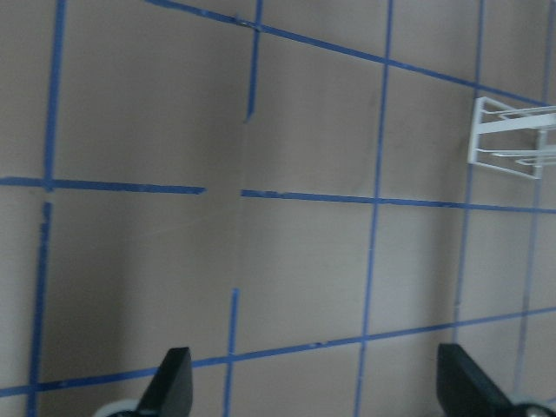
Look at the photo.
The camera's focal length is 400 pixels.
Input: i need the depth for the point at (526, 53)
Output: 34.4 in.
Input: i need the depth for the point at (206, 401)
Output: 22.1 in.
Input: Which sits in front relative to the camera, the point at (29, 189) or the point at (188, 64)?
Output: The point at (29, 189).
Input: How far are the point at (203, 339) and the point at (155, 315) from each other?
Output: 3.0 in.
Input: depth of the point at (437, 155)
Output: 29.8 in.
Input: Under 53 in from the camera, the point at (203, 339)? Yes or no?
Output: Yes.
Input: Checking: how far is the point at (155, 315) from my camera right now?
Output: 20.5 in.
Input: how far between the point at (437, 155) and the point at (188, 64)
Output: 18.9 in.
